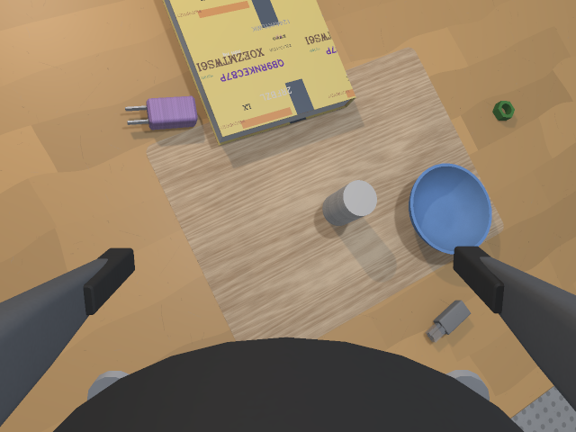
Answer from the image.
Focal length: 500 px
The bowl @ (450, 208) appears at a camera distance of 52 cm.
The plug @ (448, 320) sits 49 cm from the camera.
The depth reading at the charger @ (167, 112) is 44 cm.
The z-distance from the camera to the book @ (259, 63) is 47 cm.
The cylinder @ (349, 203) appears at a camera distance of 44 cm.
